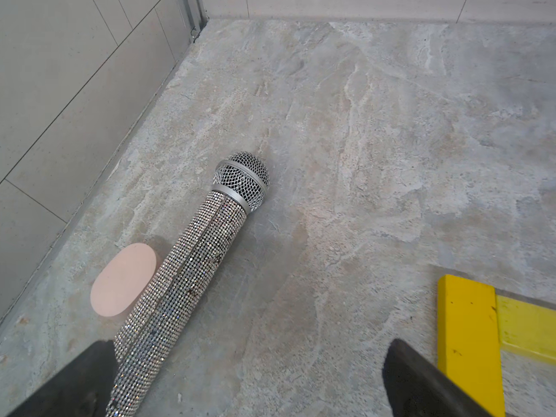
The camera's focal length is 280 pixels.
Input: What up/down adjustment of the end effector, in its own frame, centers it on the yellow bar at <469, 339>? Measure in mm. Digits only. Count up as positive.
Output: -69
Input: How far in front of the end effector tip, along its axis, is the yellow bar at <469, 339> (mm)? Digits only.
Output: 54
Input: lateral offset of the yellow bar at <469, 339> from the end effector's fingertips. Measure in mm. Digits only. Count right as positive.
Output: 137
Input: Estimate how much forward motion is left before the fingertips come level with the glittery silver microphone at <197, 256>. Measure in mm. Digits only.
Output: 100
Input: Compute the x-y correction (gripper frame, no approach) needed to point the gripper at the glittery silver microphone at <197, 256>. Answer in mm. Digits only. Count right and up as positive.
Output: (-37, -46)
